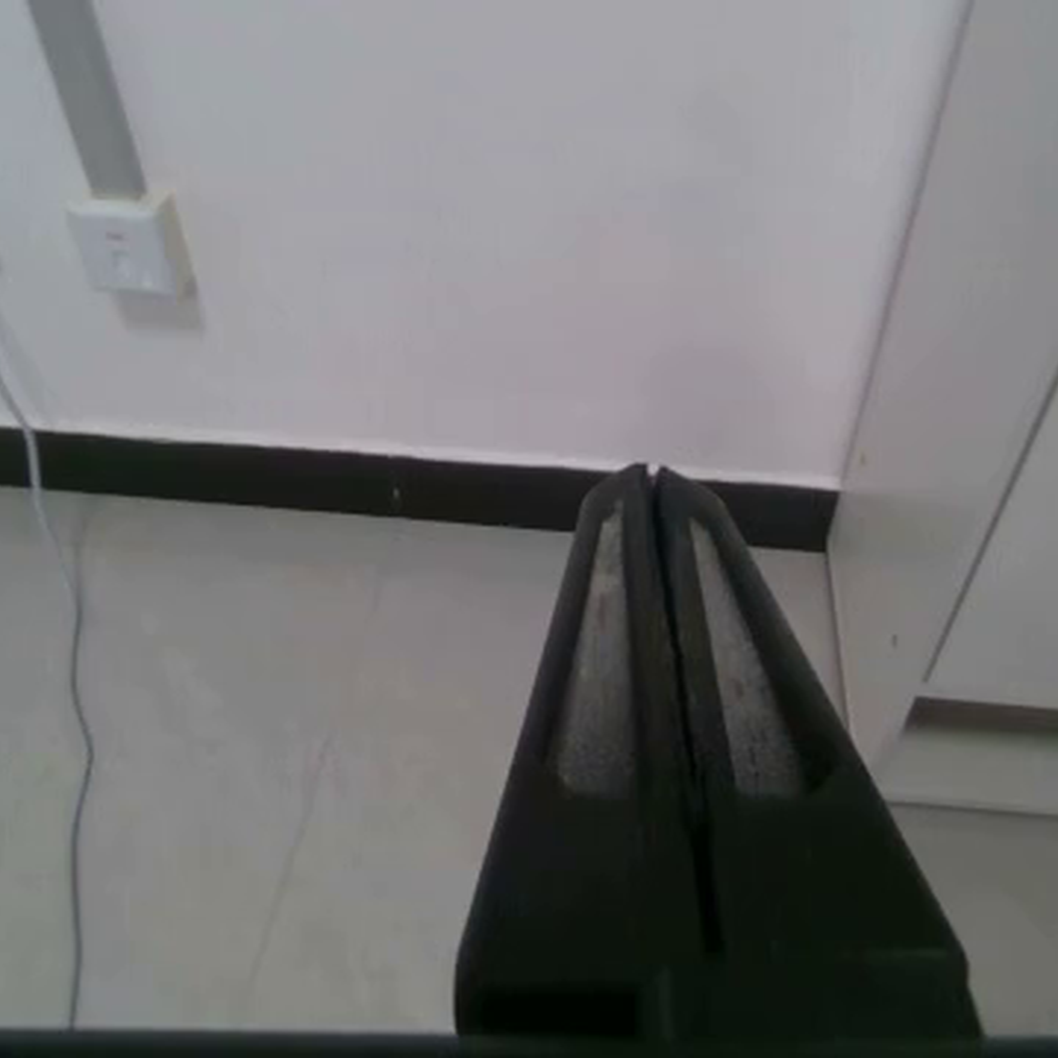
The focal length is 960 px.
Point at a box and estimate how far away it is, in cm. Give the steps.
Pixel: (130, 242)
Opposite edges: (82, 262), (182, 238)
Size in the image = √((182 − 82)² + (262 − 238)²) = 103 px
Real size ≈ 7.1 cm
Distance = focal length × real size ÷ size in the image = 960 × 7.1 ÷ 103 = 66.2 cm
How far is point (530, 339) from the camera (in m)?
0.693
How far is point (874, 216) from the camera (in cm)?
61.8
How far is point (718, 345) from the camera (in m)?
0.690
